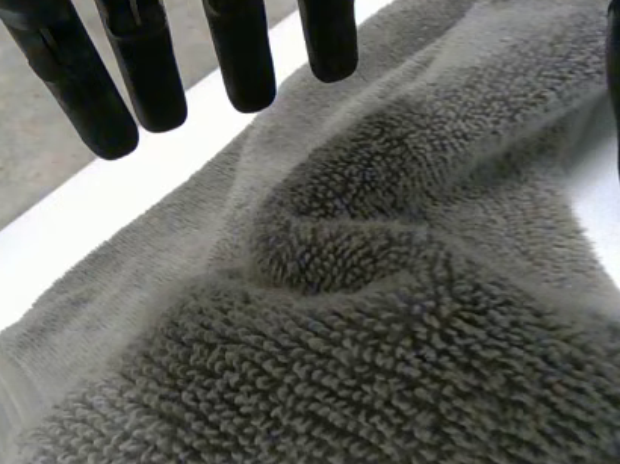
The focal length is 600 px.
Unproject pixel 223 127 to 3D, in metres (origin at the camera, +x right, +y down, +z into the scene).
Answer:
(-0.080, -0.096, 0.558)

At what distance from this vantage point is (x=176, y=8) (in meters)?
0.70

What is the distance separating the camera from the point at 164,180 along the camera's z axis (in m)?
0.53

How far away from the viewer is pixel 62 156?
66.8 cm

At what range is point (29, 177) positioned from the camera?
2.150 feet

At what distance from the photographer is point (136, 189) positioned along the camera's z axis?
54.1 cm

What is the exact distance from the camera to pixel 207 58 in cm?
73.2

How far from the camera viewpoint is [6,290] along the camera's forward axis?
0.51 m

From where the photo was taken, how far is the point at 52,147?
0.66 metres

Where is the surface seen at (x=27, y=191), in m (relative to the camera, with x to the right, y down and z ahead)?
(-0.306, -0.044, 0.656)

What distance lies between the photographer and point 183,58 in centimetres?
71.9
